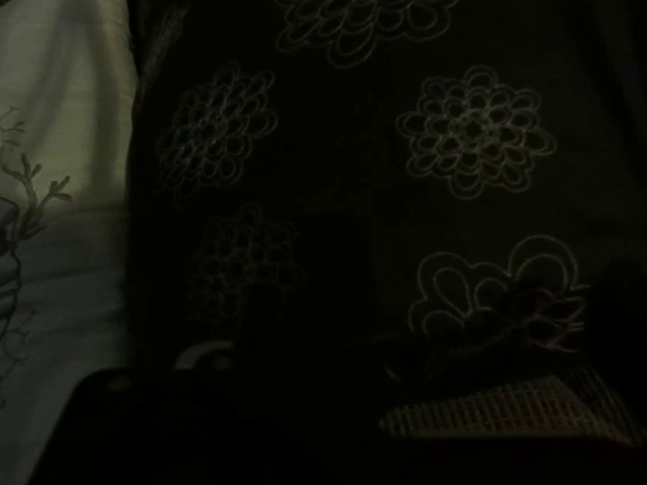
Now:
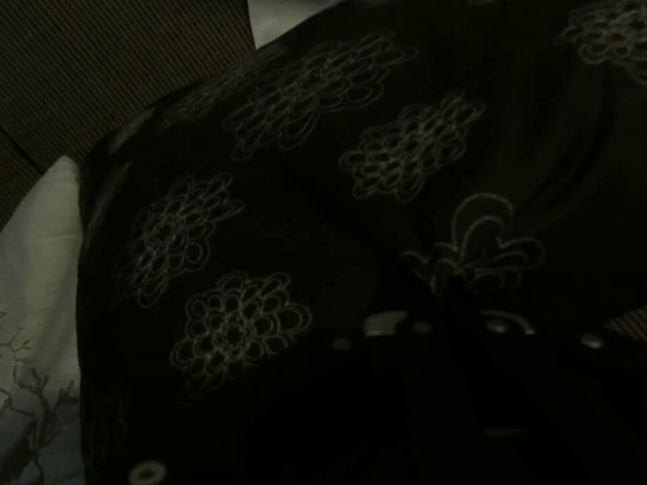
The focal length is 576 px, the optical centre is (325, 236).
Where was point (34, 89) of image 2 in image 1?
out of view
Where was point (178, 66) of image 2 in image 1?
out of view
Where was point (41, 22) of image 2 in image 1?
out of view
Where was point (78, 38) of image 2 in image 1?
out of view
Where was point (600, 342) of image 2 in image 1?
on the gripper
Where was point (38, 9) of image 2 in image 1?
out of view
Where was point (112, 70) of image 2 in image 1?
out of view
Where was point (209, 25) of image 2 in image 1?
out of view
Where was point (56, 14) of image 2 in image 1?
out of view
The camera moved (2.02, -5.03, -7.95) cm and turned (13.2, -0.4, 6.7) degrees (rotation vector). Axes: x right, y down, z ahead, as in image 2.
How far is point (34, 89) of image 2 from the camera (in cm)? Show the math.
Match in image 1: out of view, so can't triangulate
Depth: about 55.8 cm
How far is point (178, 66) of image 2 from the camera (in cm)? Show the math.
Match in image 1: out of view, so can't triangulate
Depth: about 56.1 cm
